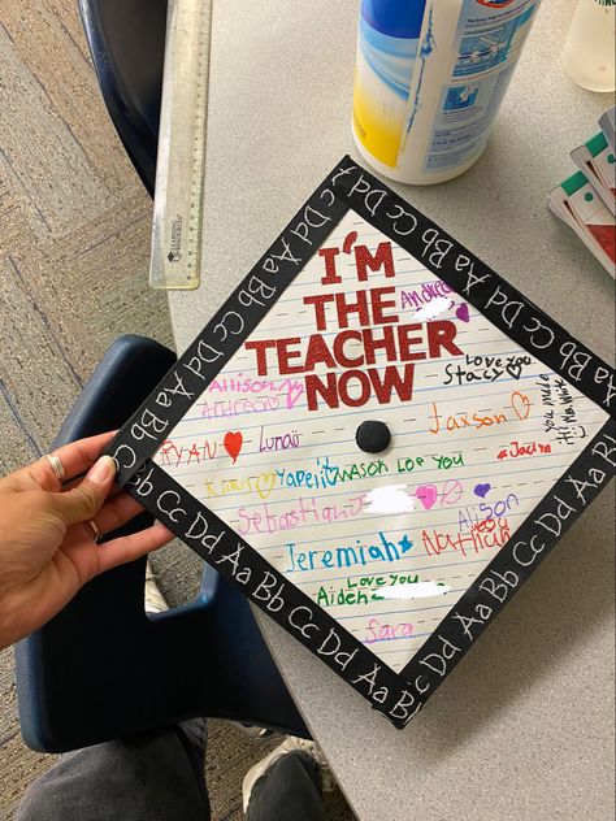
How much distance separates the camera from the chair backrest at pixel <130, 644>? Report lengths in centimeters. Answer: 77.8 centimetres.
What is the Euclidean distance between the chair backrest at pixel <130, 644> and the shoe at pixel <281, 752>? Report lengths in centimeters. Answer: 37.9 centimetres.
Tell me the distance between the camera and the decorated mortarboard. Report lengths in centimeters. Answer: 66.5 centimetres.
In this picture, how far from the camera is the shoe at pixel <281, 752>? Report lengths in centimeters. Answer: 109.6 centimetres.
